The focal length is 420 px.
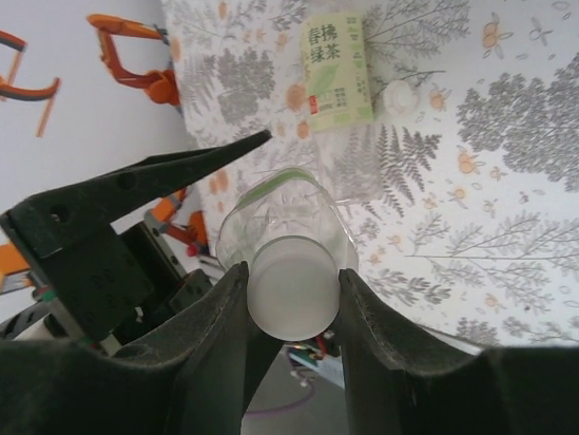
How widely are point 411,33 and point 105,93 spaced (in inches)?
22.70

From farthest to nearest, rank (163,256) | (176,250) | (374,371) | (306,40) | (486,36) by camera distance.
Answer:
(176,250), (306,40), (486,36), (163,256), (374,371)

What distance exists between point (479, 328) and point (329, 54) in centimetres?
27.9

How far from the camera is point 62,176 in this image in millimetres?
701

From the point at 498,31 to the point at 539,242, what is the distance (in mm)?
158

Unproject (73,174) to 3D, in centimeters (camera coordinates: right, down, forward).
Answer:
(-36.7, -7.2, 71.0)

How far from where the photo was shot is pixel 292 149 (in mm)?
520

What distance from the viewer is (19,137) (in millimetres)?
661

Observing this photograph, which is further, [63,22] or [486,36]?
[63,22]

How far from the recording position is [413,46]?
13.82 inches

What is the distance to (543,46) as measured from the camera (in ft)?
0.897

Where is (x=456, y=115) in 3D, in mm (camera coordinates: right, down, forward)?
(137, -83, 336)

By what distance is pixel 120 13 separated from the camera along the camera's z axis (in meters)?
0.740

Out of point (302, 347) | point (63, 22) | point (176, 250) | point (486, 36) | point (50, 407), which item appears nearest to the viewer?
point (50, 407)

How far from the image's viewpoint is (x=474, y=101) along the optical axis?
321 mm

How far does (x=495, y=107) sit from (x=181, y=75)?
21.90 inches

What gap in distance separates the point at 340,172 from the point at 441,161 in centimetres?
12.9

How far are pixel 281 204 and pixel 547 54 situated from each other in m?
0.224

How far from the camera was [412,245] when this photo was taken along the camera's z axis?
404 millimetres

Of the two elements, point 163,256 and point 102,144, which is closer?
point 163,256

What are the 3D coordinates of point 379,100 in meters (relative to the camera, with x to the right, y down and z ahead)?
(0.086, -0.111, 0.394)

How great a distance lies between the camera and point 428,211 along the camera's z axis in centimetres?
38.0

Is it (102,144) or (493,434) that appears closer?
(493,434)
